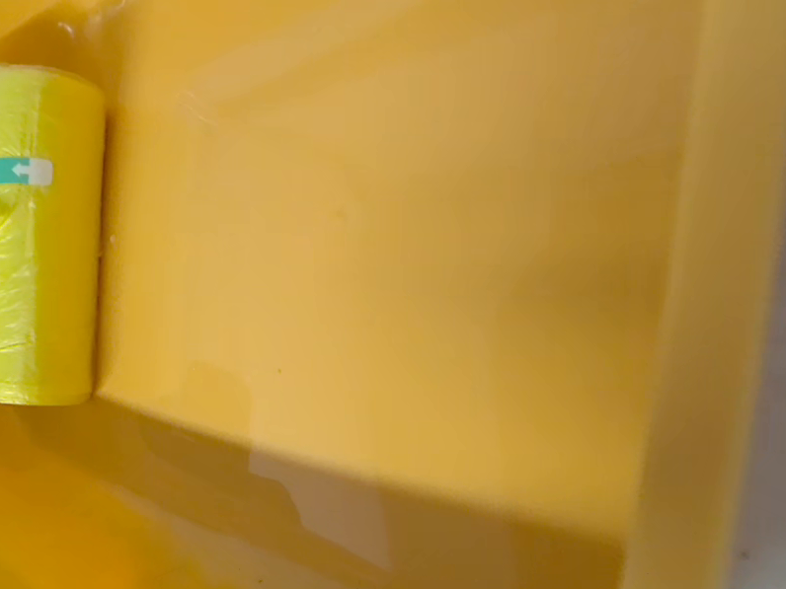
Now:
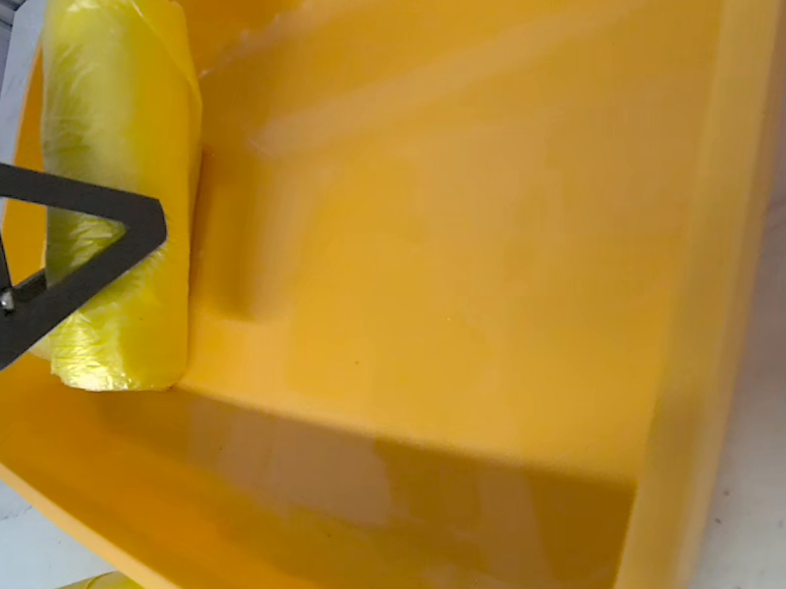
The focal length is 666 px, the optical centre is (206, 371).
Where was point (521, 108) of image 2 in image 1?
[459, 35]
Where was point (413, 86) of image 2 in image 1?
[329, 18]
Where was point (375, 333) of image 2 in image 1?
[301, 334]
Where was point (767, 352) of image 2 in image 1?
out of view
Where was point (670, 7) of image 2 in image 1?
out of view
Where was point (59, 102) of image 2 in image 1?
moved
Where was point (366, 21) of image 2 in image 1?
out of view
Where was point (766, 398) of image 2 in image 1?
out of view
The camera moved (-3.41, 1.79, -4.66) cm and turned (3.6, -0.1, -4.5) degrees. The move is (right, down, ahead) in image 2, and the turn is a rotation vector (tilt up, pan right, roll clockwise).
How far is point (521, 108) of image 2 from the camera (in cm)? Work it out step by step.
Same point in image 1: (459, 35)
Lens distortion: small, but non-square pixels can throw off triangulation
Depth ≈ 21.8 cm
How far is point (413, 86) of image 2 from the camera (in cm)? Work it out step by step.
Same point in image 1: (329, 18)
Lens distortion: small, but non-square pixels can throw off triangulation
Depth ≈ 25.4 cm
